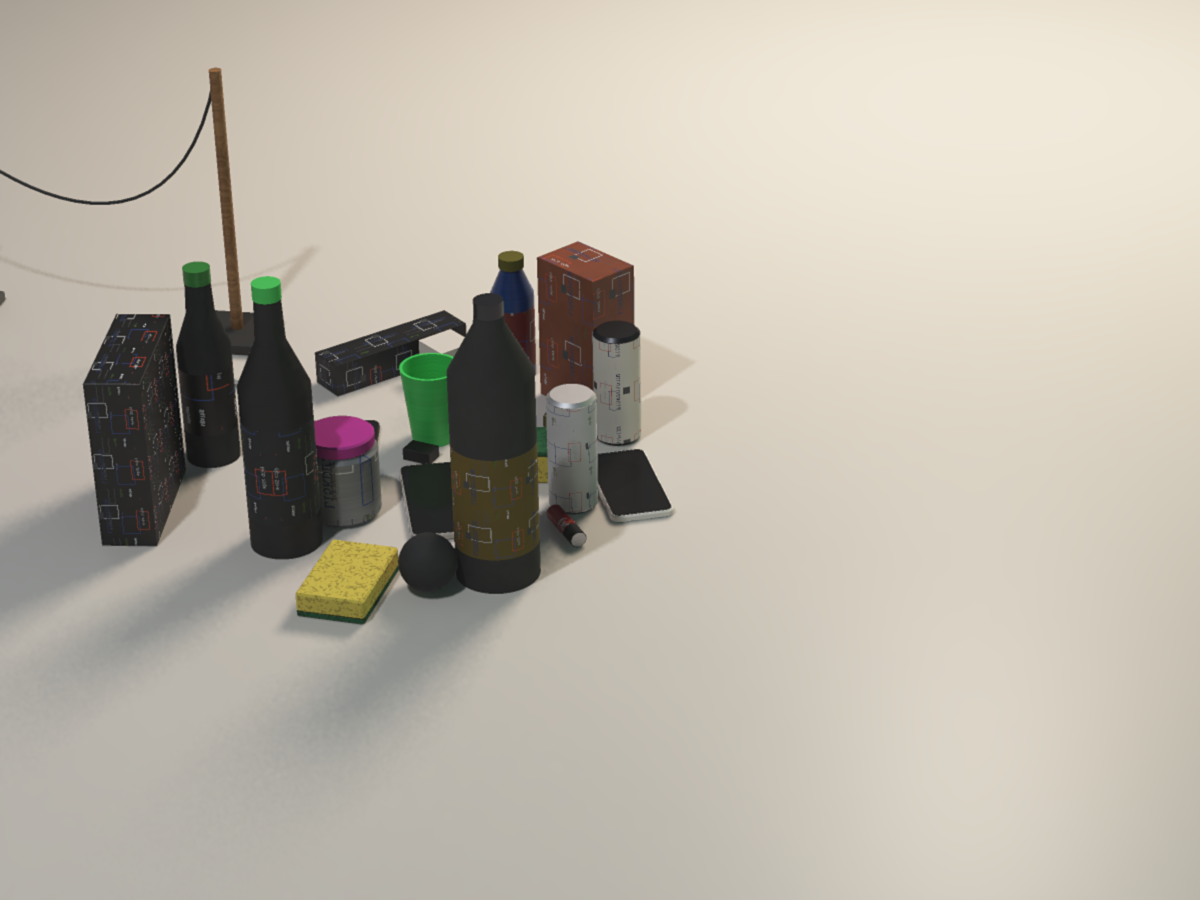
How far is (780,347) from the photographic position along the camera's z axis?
10.673 feet

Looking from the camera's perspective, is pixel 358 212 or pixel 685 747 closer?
pixel 685 747

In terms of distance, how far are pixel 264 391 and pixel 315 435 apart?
13.6 centimetres

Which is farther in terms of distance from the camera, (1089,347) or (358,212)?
(358,212)

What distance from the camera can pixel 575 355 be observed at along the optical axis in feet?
10.110

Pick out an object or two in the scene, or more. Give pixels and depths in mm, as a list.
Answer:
- bottle (206, 376): 2958 mm
- box (577, 309): 3050 mm

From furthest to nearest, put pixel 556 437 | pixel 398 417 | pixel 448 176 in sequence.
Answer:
pixel 448 176 > pixel 398 417 > pixel 556 437

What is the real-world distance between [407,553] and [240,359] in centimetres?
59.1

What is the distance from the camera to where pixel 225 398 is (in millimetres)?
2981

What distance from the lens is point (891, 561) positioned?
2.815 m

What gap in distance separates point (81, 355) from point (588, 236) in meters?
0.690

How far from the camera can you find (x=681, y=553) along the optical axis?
2.836 meters

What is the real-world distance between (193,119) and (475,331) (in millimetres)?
1393

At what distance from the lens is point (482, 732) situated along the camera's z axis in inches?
100.56

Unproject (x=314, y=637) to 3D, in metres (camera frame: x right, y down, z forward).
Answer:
(-0.284, 0.186, 2.704)

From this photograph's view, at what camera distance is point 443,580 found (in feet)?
9.024

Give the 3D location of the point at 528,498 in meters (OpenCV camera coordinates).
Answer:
(-0.072, 0.049, 2.736)

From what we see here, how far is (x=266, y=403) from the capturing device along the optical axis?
9.018ft
